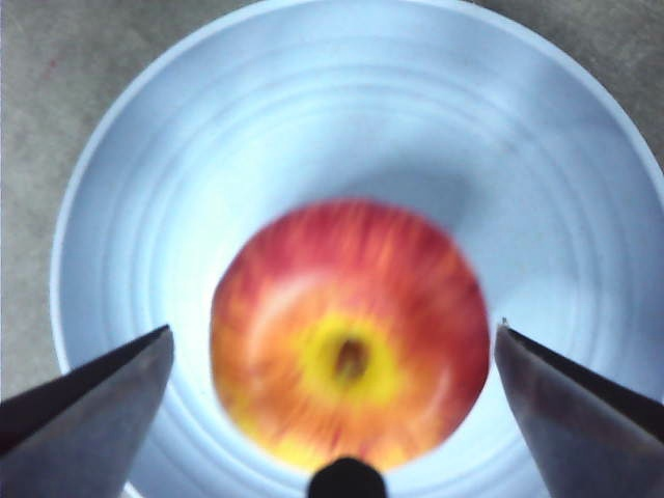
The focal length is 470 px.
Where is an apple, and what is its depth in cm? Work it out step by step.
Position in the image: (349, 327)
Edges: (211, 332), (488, 336)
Apparent size = sqrt((488 - 211)^2 + (336 - 332)^2) = 277 px
True size ≈ 7.2 cm
Distance = focal length * true size / apparent size = 470 * 7.2 / 277 = 12.2 cm
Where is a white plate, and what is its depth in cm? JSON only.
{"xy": [437, 108], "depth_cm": 15.4}
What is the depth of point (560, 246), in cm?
16.2
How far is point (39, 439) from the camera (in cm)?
7.7
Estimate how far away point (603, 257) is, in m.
0.157
